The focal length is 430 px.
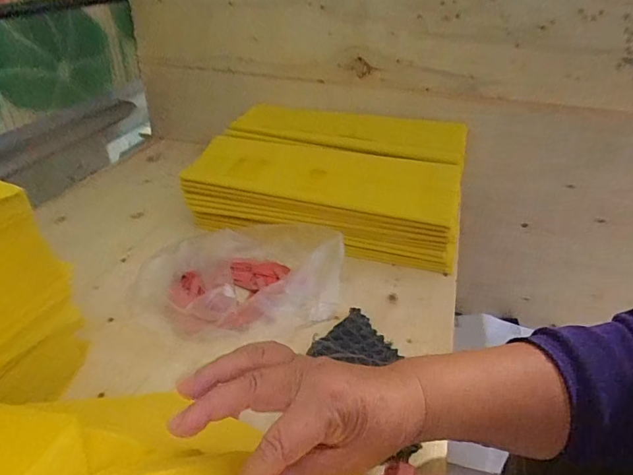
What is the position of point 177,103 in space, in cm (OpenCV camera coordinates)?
(-29.1, -27.9, 90.5)

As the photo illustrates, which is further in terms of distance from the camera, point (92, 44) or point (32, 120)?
point (92, 44)

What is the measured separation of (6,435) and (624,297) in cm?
95.1

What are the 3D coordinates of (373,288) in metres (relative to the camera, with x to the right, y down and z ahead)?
(0.071, 0.064, 0.540)

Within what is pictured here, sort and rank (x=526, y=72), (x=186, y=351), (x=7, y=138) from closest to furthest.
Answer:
(x=186, y=351) < (x=7, y=138) < (x=526, y=72)

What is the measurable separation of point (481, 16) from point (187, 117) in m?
0.60

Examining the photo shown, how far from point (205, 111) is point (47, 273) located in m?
0.62

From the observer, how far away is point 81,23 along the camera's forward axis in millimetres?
708

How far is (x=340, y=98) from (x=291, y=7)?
0.17 m

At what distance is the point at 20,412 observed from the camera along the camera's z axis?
0.964 ft

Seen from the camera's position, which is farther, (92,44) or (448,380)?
(92,44)

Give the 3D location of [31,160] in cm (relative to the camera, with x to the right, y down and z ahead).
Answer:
(-44.8, -12.1, 68.2)

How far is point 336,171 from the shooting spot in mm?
595

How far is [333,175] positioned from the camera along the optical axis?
596 millimetres

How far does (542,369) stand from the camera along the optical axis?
0.961ft

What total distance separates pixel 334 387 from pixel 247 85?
2.343 feet

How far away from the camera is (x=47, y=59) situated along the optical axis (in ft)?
2.15

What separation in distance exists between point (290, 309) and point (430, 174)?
0.28 meters

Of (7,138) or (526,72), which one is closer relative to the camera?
(7,138)

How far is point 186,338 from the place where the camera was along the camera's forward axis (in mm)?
445

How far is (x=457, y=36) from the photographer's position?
686 mm

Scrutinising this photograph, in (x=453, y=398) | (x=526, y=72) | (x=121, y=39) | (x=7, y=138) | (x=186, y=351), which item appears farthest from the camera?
(x=121, y=39)

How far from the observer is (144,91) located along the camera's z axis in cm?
89.2
